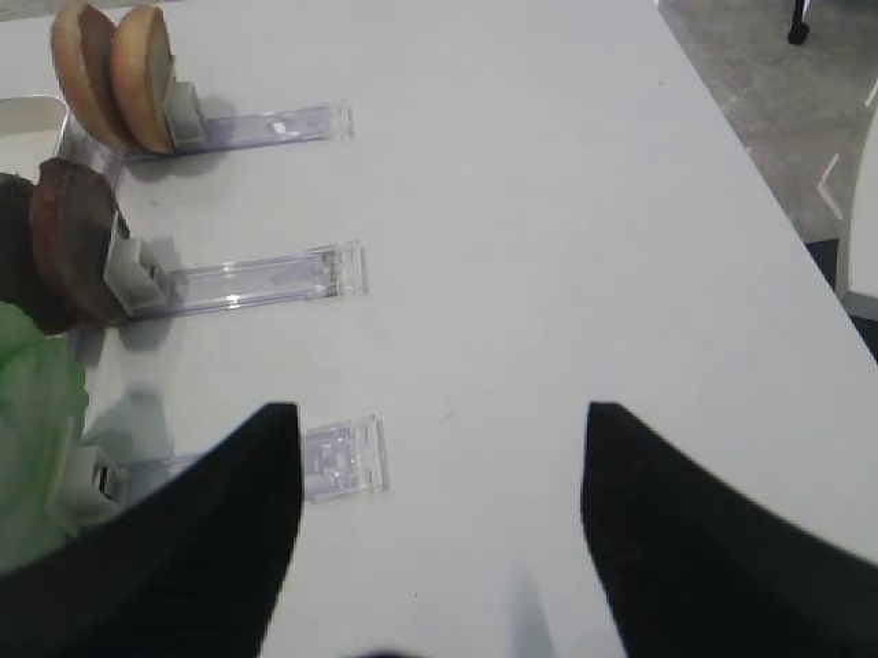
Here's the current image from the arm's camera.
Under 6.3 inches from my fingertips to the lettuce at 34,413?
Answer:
nope
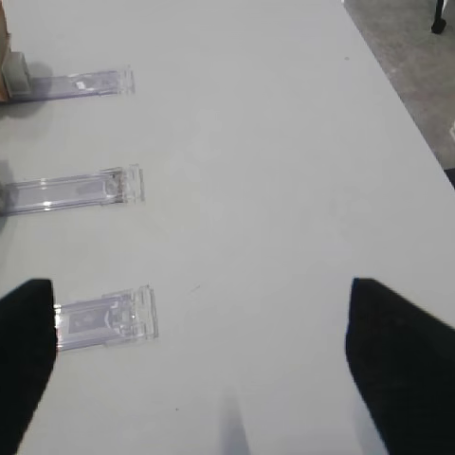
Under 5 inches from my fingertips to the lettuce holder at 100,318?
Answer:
nope
